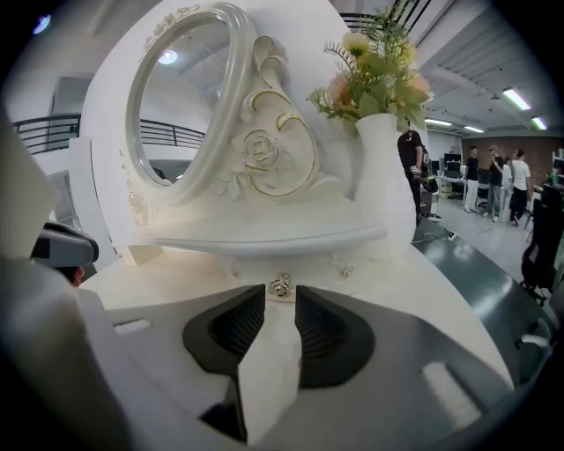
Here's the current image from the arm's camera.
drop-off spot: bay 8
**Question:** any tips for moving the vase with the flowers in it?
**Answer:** hold it upright, grip gently

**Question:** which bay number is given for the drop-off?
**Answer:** bay 8

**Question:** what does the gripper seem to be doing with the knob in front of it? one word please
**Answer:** grasping

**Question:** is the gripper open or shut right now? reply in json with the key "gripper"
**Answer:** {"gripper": "open"}

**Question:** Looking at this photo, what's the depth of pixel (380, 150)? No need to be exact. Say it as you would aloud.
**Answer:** Fourteen centimetres

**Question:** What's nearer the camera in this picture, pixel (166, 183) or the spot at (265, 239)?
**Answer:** The spot at (265, 239)

